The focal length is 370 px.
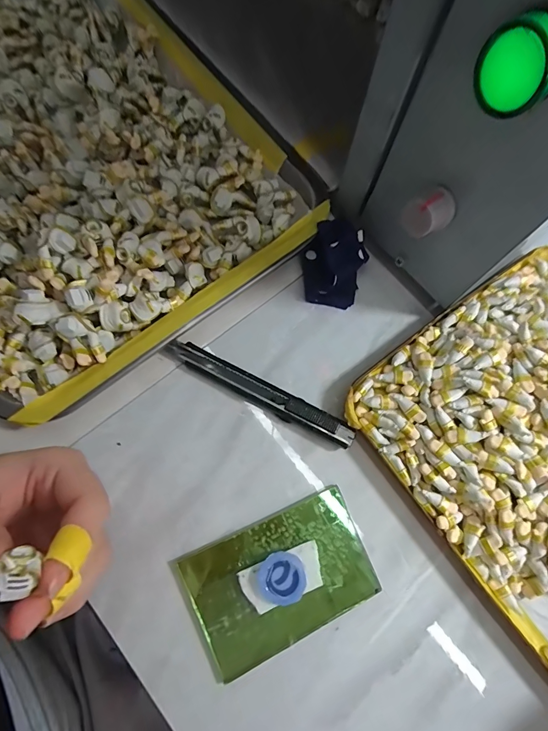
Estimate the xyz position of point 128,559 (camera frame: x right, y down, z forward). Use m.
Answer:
(-0.086, 0.115, 0.205)

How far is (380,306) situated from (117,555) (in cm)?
23.5

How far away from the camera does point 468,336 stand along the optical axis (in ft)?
0.774

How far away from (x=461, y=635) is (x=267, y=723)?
0.119 meters

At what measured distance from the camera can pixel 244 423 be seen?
0.232 metres

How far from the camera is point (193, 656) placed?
0.191m

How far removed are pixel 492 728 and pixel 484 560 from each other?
8.7 cm

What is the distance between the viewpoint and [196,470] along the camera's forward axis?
0.223 m

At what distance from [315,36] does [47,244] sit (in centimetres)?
30.3

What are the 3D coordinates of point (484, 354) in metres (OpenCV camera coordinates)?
(0.128, -0.006, 0.228)

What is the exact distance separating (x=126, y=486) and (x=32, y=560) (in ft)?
0.288

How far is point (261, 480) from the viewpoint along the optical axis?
0.225m

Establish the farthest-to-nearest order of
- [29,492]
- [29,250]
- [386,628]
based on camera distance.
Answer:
[29,250]
[386,628]
[29,492]

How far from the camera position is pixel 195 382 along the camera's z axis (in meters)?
0.240

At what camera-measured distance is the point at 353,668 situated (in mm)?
194

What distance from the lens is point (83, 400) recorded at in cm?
21.6

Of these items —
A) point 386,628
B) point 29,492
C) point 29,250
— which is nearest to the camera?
point 29,492

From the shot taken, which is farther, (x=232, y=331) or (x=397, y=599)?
(x=232, y=331)

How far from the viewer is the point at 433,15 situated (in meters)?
0.162

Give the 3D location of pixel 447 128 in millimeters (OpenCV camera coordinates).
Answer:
(88, -119, 198)

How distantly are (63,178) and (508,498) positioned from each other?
0.343 metres

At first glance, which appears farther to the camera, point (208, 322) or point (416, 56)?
point (208, 322)

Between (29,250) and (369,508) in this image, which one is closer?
(369,508)
